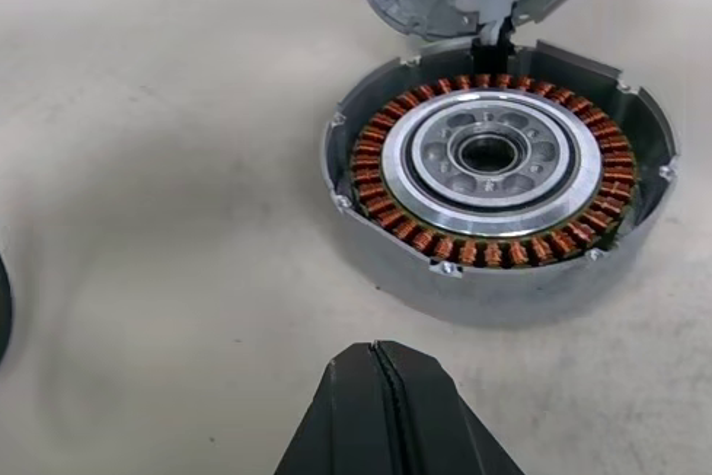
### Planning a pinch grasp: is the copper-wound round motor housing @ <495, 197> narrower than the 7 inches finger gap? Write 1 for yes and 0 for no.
1

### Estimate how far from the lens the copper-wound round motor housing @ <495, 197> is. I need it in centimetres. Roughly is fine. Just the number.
15

